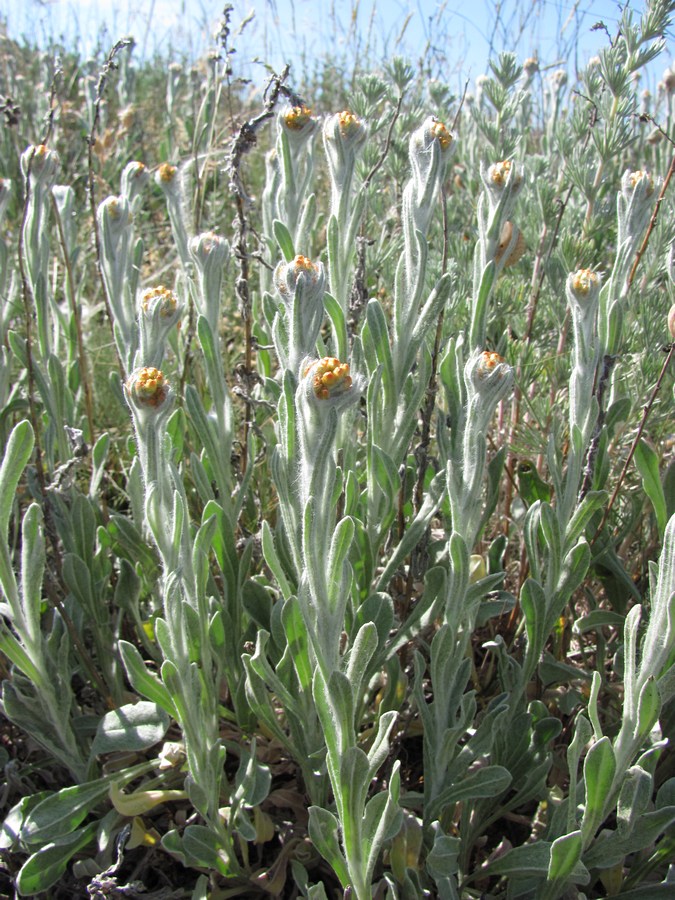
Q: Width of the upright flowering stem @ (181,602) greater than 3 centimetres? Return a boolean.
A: false
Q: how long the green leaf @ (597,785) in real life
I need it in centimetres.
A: roughly 3.5 centimetres
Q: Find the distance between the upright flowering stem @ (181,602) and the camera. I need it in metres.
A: roughly 0.403 metres
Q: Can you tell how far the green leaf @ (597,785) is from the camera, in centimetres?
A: roughly 39.1 centimetres
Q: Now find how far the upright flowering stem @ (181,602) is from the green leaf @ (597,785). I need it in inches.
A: roughly 5.9 inches
